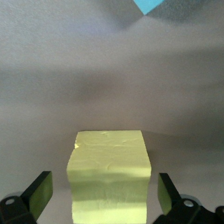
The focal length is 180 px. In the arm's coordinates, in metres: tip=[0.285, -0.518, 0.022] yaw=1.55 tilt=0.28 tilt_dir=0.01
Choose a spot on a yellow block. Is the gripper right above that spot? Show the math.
Yellow block: pixel (108, 173)
Going straight down, the gripper lands at: (105, 182)
Offset right in the picture: about 0.004 m
Offset up in the picture: about 0.035 m
Picture right, in the arm's axes = (cos(yaw), sin(yaw)) = (cos(1.55), sin(1.55)) = (0.021, 1.000)
Picture up, in the arm's axes = (-sin(yaw), cos(yaw)) = (-1.000, 0.021)
Move = offset right * picture right + offset up * picture up = 0.004 * (0.021, 1.000) + 0.035 * (-1.000, 0.021) = (-0.035, 0.005) m
New position = tip + move = (0.285, -0.518) + (-0.035, 0.005) = (0.250, -0.513) m
Length of the move = sqrt((-0.035)^2 + 0.005^2) = 0.035 m
Lined up (within 0.02 m)? 0.035 >= 0.02, so no
